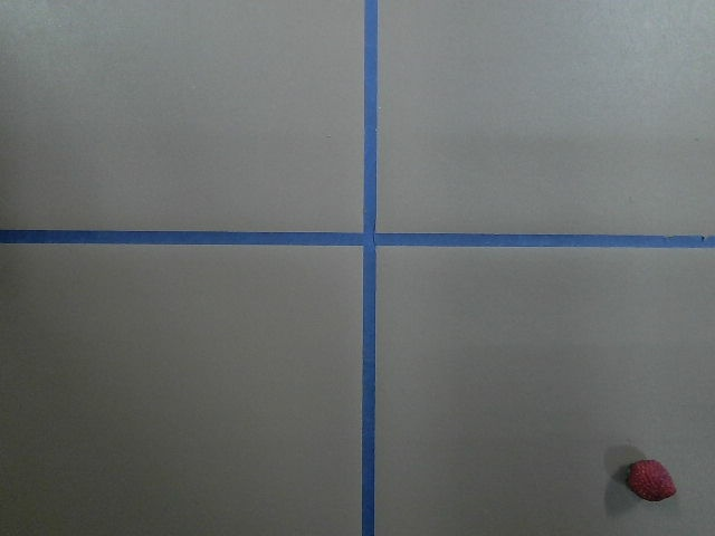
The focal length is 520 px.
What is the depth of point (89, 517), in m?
0.395
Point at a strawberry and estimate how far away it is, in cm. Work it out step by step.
Pixel: (649, 479)
Edges: (632, 490), (668, 472)
Size in pixels = sqrt((668 - 632)^2 + (490 - 472)^2) = 40 px
Actual size ≈ 2.9 cm
Depth = focal length * actual size / size in pixels = 520 * 2.9 / 40 = 37.7 cm
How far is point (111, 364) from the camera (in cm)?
39.4
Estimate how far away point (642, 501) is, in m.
0.411
